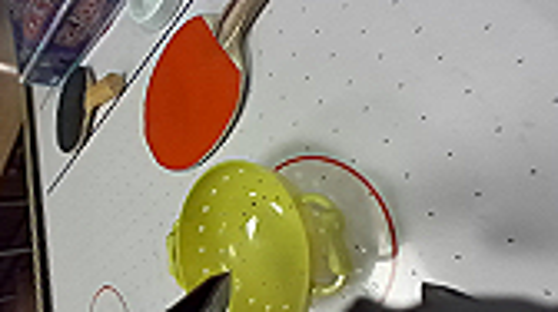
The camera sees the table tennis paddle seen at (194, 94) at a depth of 31.2 cm.
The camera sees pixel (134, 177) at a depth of 39.3 cm.
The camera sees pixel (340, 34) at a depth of 21.9 cm.
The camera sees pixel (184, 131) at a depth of 31.8 cm.
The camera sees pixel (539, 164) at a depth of 14.4 cm.
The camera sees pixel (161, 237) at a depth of 34.5 cm.
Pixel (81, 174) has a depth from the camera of 50.6 cm.
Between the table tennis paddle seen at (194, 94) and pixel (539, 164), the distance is 28.0 cm.
